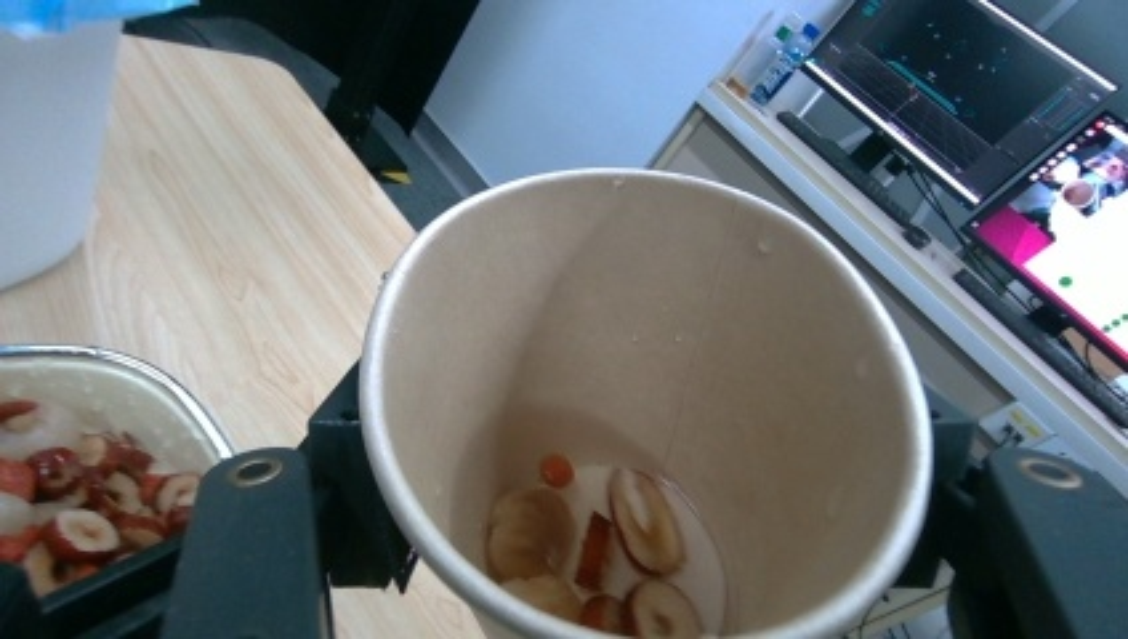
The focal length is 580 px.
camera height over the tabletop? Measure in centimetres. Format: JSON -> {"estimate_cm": 31.9}
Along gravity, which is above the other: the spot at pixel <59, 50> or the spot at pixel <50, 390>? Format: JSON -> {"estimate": "spot at pixel <59, 50>"}
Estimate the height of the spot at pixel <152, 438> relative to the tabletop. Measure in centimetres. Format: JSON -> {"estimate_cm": 11.4}
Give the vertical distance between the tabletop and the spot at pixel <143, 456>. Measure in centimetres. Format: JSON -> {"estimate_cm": 11.5}
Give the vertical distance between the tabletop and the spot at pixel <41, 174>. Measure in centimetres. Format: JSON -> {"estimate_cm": 7.8}
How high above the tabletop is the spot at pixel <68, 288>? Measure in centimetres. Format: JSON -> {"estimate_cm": 0.0}
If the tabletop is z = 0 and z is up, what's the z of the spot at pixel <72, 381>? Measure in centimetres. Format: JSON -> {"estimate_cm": 12.2}
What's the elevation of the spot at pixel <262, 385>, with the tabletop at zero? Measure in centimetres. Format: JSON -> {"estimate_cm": 0.0}
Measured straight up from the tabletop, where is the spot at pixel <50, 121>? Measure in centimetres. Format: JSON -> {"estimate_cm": 10.8}
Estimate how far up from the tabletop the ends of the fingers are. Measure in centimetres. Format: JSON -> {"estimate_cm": 25.7}
